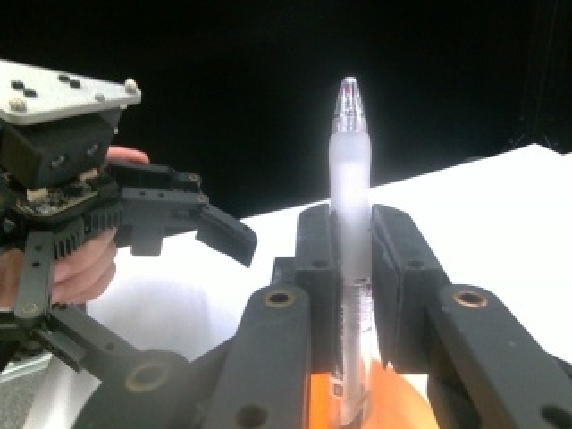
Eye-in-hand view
how far apart the surface at (x=544, y=258) and the surface at (x=31, y=176)
a) 8 in
b) 13 in
b) 13 in

how far apart the surface at (x=379, y=197) and the surface at (x=236, y=129)
a) 17 in
b) 28 in
c) 10 in
d) 47 in
a) 17 in

how far apart the surface at (x=70, y=193) and the surface at (x=58, y=311)
a) 7 in
b) 12 in
c) 3 in
d) 5 in
c) 3 in

